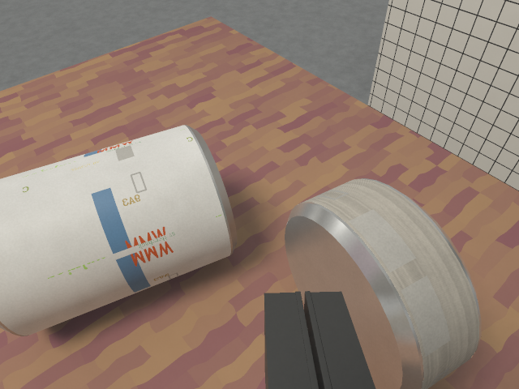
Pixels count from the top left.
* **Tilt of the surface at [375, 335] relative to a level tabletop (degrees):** 90
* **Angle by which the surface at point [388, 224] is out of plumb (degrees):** 87
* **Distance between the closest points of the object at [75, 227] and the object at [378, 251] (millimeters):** 25
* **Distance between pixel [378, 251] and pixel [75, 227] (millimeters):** 119
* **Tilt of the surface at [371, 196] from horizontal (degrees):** 17
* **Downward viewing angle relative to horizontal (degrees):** 48
